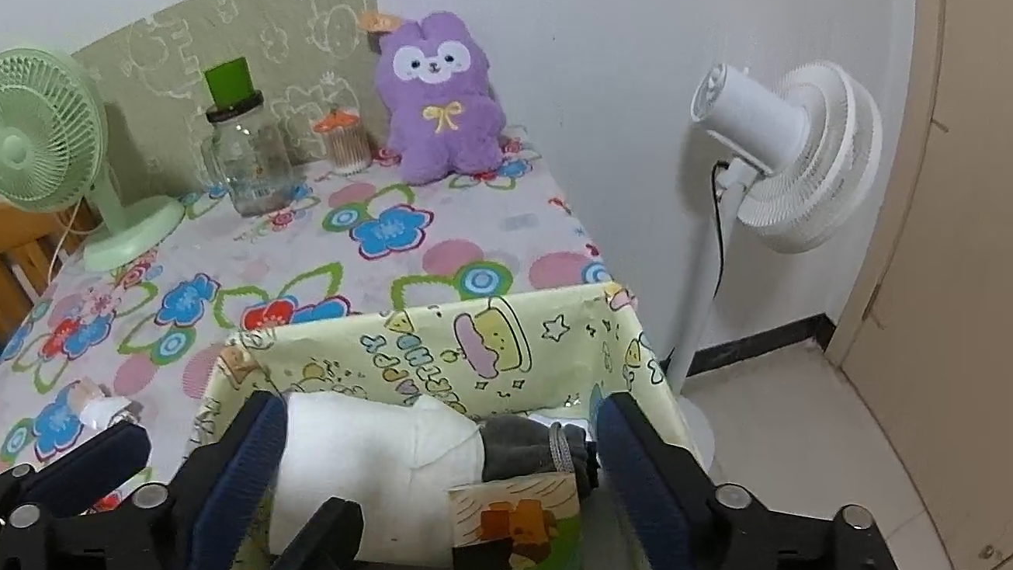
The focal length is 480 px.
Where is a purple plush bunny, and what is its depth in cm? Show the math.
Location: (433, 85)
Endpoints: (387, 106), (489, 87)
Size in pixels = √((489 - 387)² + (106 - 87)²) = 104 px
Physical size ≈ 12.0 cm
Depth = focal length · physical size / size in pixels = 480 · 12.0 / 104 = 55.4 cm
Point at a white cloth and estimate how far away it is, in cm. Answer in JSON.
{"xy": [394, 460], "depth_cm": 18.6}
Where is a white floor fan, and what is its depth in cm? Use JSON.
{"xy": [803, 140], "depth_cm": 47.1}
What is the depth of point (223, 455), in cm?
8.6
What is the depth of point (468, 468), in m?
0.195
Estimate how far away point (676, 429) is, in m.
0.147
